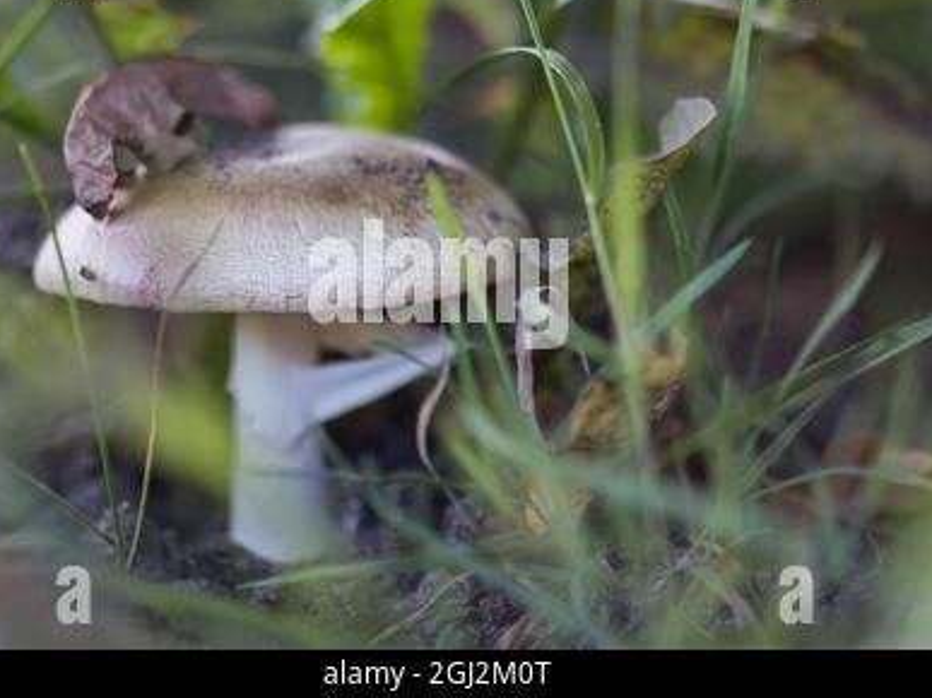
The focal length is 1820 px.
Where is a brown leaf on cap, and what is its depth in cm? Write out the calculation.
Location: (152, 119)
Opposite edges: (66, 157), (246, 80)
Size in the image = √((246 - 66)² + (157 - 80)²) = 196 px
Actual size ≈ 3.2 cm
Depth = focal length × actual size / size in the image = 1820 × 3.2 / 196 = 29.7 cm
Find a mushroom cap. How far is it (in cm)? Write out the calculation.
Location: (280, 225)
Opposite edges: (39, 253), (511, 200)
Size in the image = √((511 - 39)² + (253 - 200)²) = 475 px
Actual size ≈ 7.4 cm
Depth = focal length × actual size / size in the image = 1820 × 7.4 / 475 = 28.4 cm
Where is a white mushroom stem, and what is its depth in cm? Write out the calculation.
Location: (297, 420)
Opposite edges: (249, 549), (345, 326)
Size in the image = √((345 - 249)² + (549 - 326)²) = 243 px
Actual size ≈ 4.2 cm
Depth = focal length × actual size / size in the image = 1820 × 4.2 / 243 = 31.5 cm
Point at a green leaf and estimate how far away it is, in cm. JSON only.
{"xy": [379, 51], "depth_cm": 33.2}
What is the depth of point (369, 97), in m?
0.347
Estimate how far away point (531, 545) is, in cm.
26.7
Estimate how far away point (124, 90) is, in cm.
29.6
